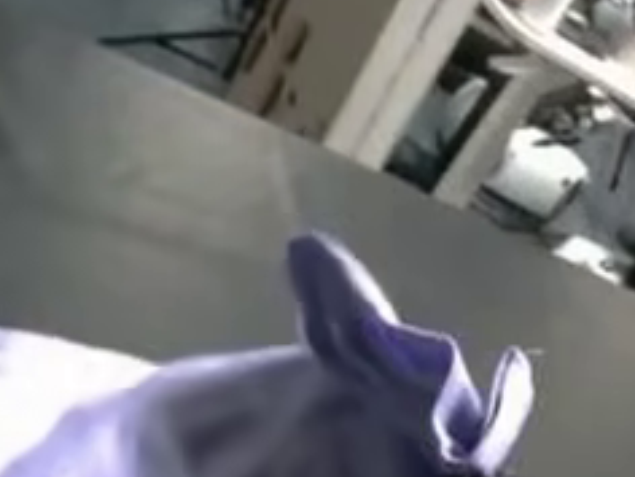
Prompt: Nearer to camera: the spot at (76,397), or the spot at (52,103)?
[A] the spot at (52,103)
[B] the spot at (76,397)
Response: B

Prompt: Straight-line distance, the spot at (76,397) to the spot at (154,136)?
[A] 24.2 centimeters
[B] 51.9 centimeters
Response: A

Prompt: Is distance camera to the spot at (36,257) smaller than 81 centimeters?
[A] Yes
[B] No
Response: A

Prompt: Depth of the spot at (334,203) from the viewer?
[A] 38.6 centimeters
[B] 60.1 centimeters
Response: B

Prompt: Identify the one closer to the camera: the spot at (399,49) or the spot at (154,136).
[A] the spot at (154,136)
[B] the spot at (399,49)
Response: A

